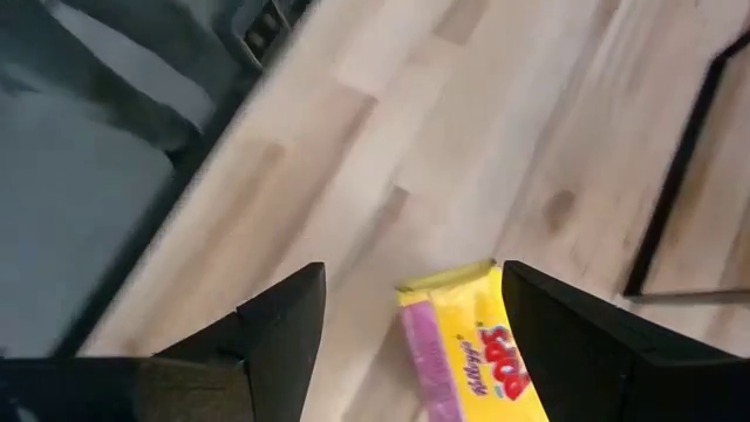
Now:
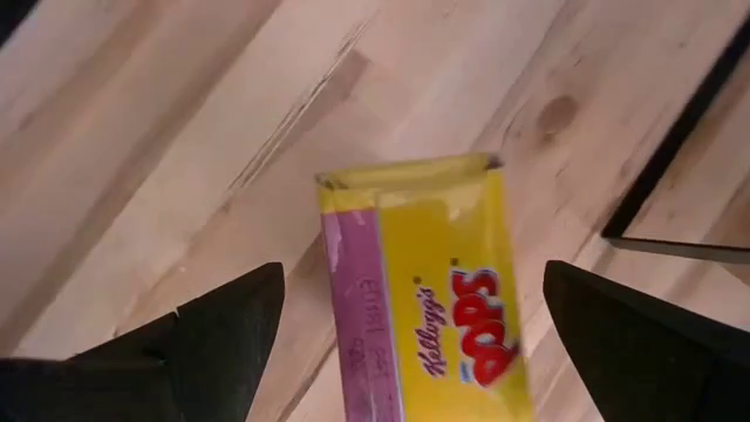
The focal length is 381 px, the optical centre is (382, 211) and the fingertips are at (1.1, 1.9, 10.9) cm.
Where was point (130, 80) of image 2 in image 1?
[246, 230]
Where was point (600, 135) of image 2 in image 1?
[599, 215]
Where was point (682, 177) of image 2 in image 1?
[680, 236]
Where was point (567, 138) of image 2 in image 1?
[572, 222]
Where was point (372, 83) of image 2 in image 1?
[413, 207]
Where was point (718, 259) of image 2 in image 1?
[740, 301]
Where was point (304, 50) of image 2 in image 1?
[362, 192]
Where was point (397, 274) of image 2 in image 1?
[447, 335]
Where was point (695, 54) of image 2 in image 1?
[660, 140]
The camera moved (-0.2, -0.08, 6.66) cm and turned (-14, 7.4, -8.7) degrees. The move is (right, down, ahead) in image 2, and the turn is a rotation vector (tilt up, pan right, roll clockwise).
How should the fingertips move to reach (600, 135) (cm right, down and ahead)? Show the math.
Match in image 1: (599, 215)
Lens distortion: small
Without the rotation = (599, 215) rotated by (14, -7.4, 8.7) degrees = (545, 151)
Parallax in x = 545 - 600 = -55 px
Pixels from centre = 545 - 382 = 163 px
Depth = (focal length * move right - pixels from centre * move ahead) / parallax = (381 * (-0.2) - 163 * 6.66) / (-55) = (-76.2 - 1085.58) / (-55) = -1161.78 / (-55) = 21.1 cm
Right of the camera = (x - centre x) * depth / focal length = (600 - 382) * 21.1 / 381 = 12.1 cm
Down from the camera = (y - centre y) * depth / focal length = (135 - 211) * 21.1 / 381 = -4.2 cm
Offset = (right, down, depth) - fingertips = (12.1, -4.2, 21.1) - (1.1, 1.9, 10.9) = (11.0, -6.1, 10.2) cm
Is that point where the fingertips would close? no
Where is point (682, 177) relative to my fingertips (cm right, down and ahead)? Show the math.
Match in image 1: (680, 236)
Lens distortion: small
Without the rotation = (680, 236) rotated by (14, -7.4, 8.7) degrees = (608, 182)
Parallax in x = 608 - 682 = -74 px
Pixels from centre = 608 - 382 = 226 px
Depth = (focal length * move right - pixels from centre * move ahead) / parallax = (381 * (-0.2) - 226 * 6.66) / (-74) = (-76.2 - 1505.16) / (-74) = -1581.36 / (-74) = 21.4 cm
Right of the camera ~ 17.1 cm
Down from the camera ~ -1.9 cm
Offset = (right, down, depth) - fingertips = (17.1, -1.9, 21.4) - (1.1, 1.9, 10.9) = (16.0, -3.8, 10.5) cm
Is that point where the fingertips would close? no
